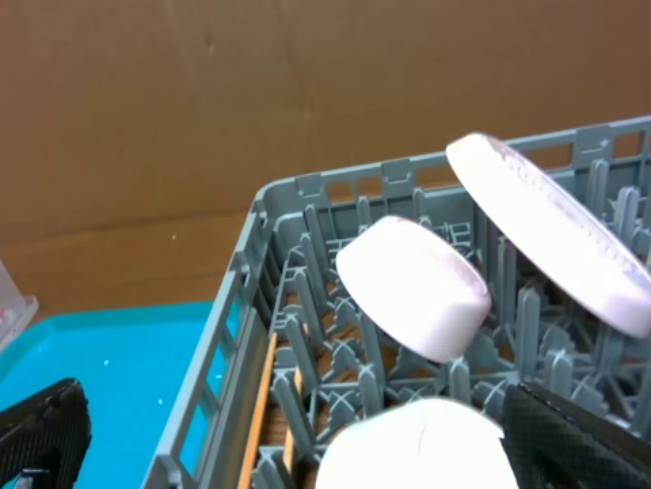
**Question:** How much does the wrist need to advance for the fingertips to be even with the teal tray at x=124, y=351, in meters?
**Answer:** approx. 0.305 meters

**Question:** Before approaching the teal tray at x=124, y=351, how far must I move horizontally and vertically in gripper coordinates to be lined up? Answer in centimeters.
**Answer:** 18.6 centimeters left / 22.8 centimeters down

